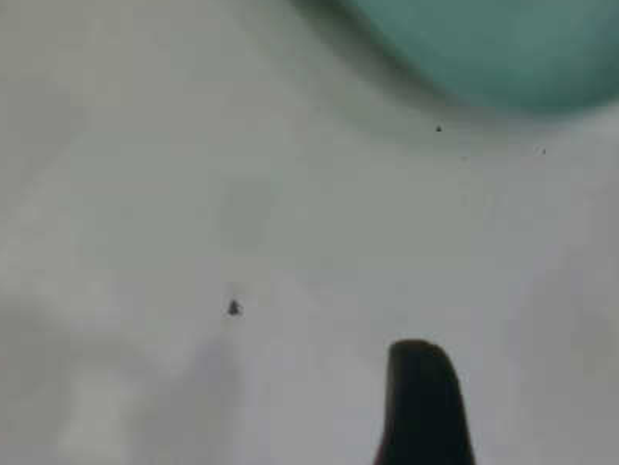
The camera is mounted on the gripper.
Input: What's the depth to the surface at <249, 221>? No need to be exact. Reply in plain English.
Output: The z-distance from the camera to the surface at <249, 221> is 12 in.
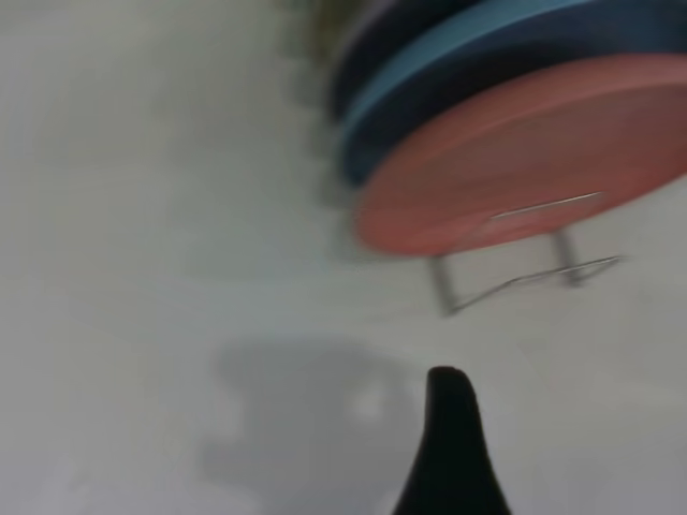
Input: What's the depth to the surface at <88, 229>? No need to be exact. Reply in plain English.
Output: The z-distance from the camera to the surface at <88, 229> is 17 in.
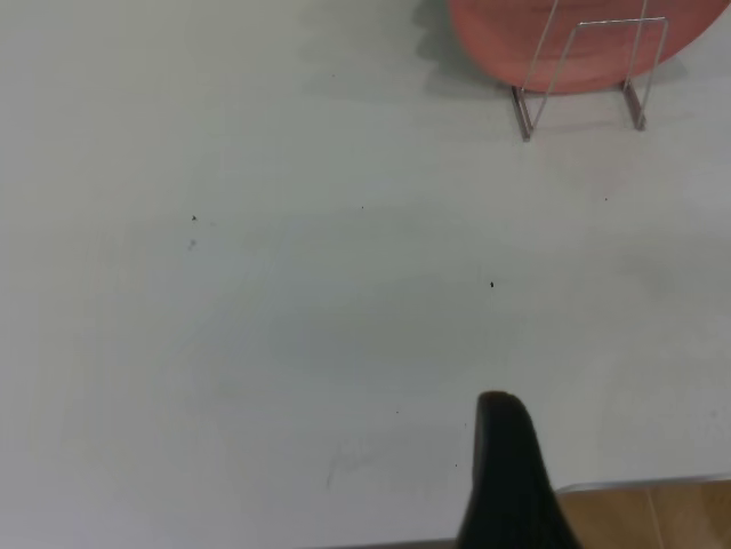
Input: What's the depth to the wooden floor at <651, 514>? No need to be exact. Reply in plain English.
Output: The z-distance from the camera to the wooden floor at <651, 514> is 16 in.
